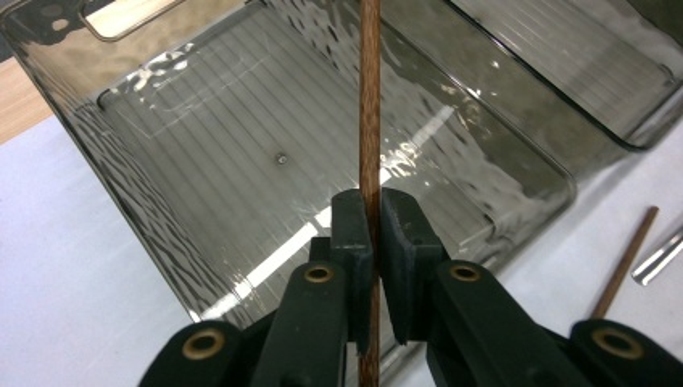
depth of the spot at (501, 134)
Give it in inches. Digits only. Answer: 6
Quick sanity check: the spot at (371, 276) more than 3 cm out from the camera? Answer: yep
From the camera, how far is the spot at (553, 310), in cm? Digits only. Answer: 20
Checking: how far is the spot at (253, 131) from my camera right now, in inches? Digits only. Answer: 10
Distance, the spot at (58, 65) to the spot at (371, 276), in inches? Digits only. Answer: 10
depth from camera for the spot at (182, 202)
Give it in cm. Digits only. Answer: 23
